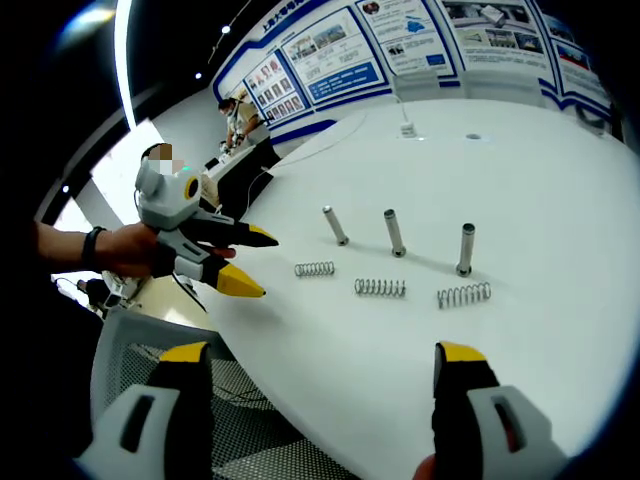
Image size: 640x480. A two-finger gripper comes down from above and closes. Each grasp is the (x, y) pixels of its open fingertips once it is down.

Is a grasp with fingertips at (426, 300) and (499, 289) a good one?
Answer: Yes

